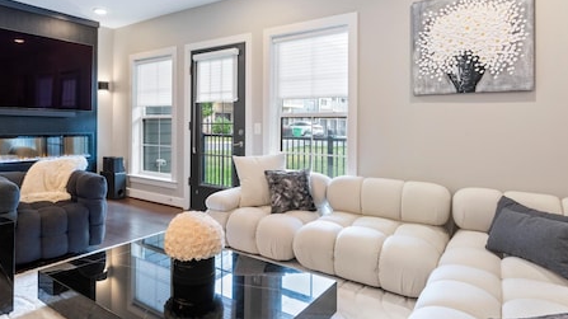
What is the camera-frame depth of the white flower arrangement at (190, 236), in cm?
198.2
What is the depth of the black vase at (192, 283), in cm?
199.6
